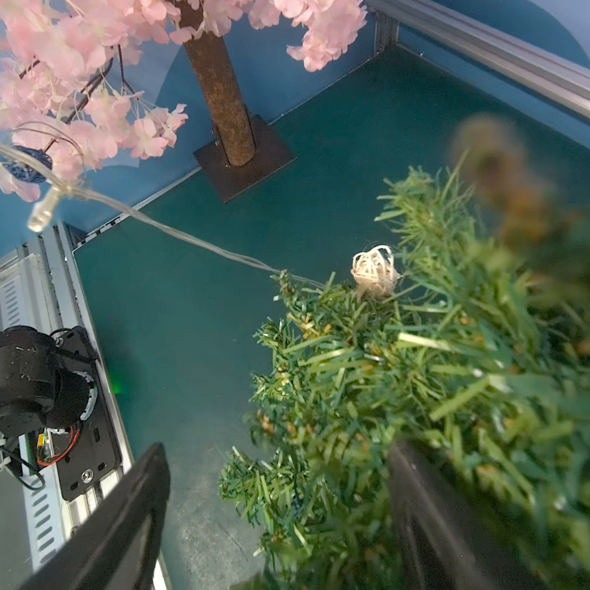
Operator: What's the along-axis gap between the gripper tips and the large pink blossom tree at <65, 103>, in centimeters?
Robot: 30.6 cm
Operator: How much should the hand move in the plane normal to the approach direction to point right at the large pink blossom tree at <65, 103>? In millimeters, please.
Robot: 209 mm to the left and 87 mm up
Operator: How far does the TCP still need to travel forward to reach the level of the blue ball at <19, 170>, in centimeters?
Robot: 28.8 cm
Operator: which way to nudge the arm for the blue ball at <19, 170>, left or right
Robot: left
